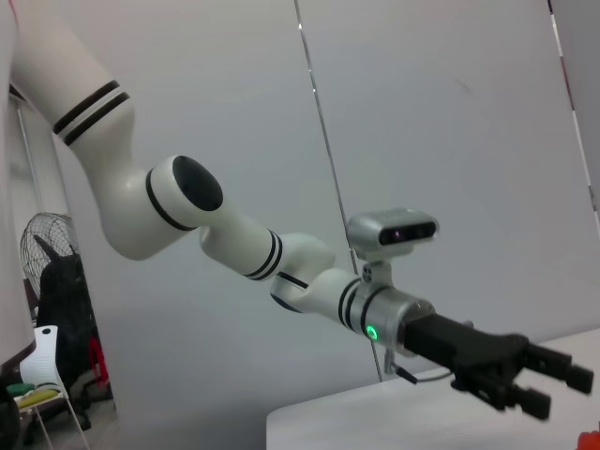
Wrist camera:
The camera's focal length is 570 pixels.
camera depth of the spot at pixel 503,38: 94cm
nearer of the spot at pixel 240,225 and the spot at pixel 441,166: The spot at pixel 240,225
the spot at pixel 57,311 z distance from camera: 349cm
